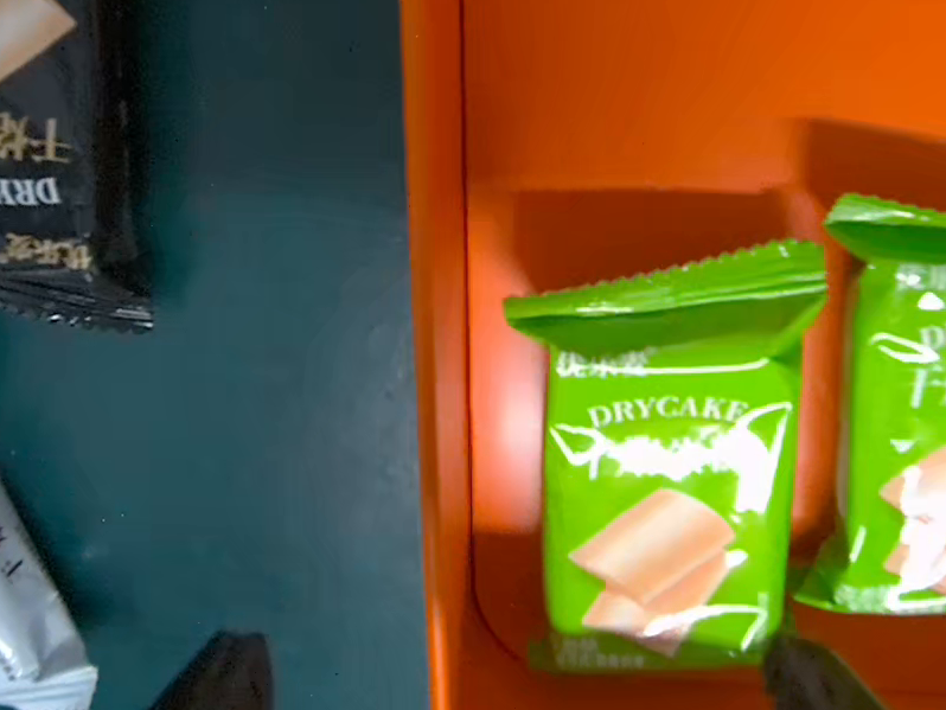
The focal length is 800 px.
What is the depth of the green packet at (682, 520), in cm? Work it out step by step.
Real span: about 7.1 cm
Edge pixels: (663, 271), (694, 667)
Apparent span = sqrt((694 - 663)^2 + (667 - 271)^2) = 397 px
Distance = focal length * real span / apparent span = 800 * 7.1 / 397 = 14.3 cm
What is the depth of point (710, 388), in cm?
13.2
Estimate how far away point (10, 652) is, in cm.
15.9
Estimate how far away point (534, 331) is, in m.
0.13
